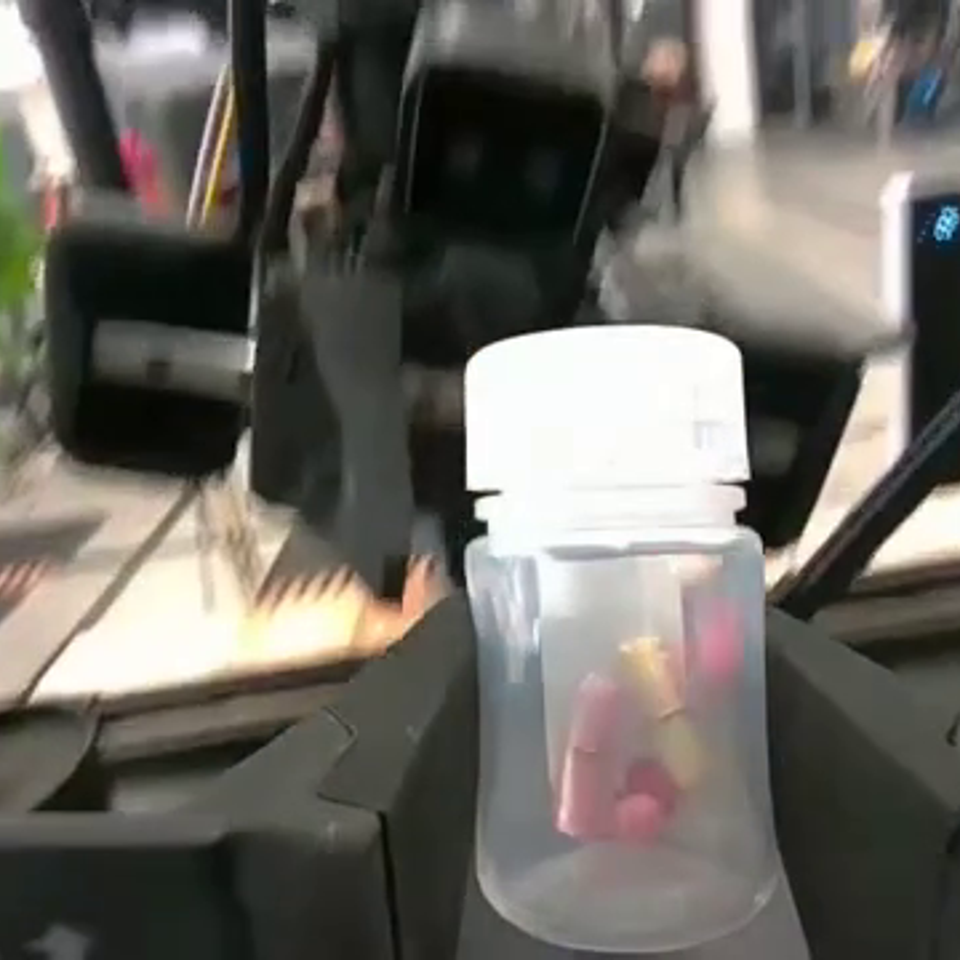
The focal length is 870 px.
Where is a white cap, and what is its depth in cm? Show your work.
Position in the image: (604, 404)
Opposite edges: (465, 413), (742, 402)
Apparent span = sqrt((742 - 465)^2 + (413 - 402)^2) = 277 px
Actual span: about 3.1 cm
Distance = focal length * actual span / apparent span = 870 * 3.1 / 277 = 9.7 cm
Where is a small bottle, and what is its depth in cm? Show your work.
Position in the image: (628, 854)
Opposite edges: (480, 643), (760, 635)
Apparent span = sqrt((760 - 480)^2 + (643 - 635)^2) = 280 px
Actual span: about 3.0 cm
Distance = focal length * actual span / apparent span = 870 * 3.0 / 280 = 9.3 cm
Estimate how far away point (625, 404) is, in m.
0.091
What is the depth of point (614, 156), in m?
0.190
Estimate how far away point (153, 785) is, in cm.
53.4
